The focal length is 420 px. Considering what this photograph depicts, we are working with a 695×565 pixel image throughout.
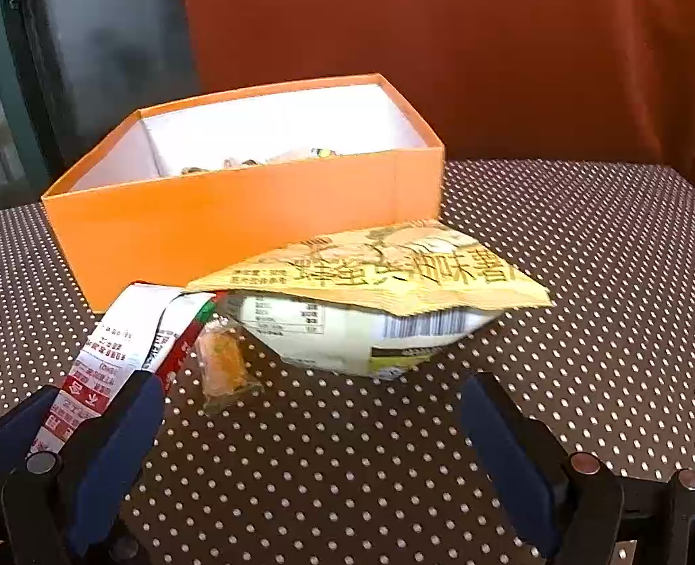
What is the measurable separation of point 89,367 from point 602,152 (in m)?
0.603

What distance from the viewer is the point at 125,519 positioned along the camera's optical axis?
176mm

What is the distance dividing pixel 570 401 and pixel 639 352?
8.0 cm

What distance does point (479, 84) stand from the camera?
42.7 centimetres

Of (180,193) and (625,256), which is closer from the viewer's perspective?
(180,193)

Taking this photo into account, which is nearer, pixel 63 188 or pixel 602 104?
pixel 63 188

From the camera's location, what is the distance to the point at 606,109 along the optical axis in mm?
433

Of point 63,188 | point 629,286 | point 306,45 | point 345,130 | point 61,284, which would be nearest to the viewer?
point 63,188

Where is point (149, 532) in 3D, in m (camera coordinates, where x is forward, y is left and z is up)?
(0.172, 0.099, -0.133)

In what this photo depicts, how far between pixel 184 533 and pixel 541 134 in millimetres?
539

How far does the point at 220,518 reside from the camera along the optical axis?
0.183 meters

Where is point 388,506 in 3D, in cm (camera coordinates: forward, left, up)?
(18.8, -2.2, -11.2)

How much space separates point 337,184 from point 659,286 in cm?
29.6

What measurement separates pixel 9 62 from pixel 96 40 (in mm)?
165

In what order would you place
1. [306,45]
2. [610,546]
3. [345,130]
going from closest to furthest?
1. [610,546]
2. [306,45]
3. [345,130]

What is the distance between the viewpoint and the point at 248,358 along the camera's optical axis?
26.9 centimetres

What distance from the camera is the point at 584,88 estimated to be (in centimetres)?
41.7

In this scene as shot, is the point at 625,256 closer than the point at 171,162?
Yes

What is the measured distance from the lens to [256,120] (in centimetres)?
43.2

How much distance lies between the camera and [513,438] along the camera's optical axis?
0.273 feet

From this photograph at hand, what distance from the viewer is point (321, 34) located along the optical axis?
38.7 cm

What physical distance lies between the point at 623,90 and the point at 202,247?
52.9 cm

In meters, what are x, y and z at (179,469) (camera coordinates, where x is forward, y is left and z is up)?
(0.204, 0.092, -0.106)
